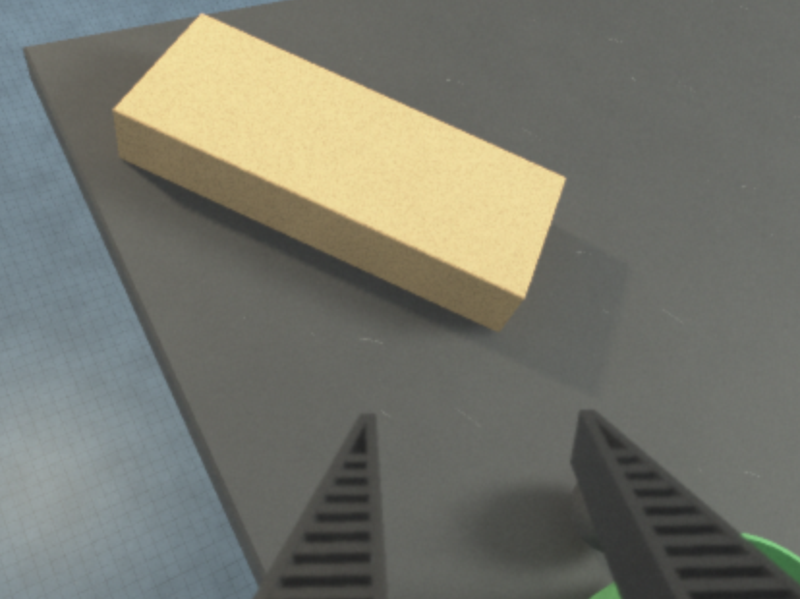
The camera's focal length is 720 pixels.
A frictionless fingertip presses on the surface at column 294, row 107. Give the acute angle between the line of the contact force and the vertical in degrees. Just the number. 0
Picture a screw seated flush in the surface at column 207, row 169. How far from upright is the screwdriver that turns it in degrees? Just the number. 90
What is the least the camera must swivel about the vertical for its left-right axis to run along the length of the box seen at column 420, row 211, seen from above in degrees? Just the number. 21
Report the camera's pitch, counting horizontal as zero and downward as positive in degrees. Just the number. 56
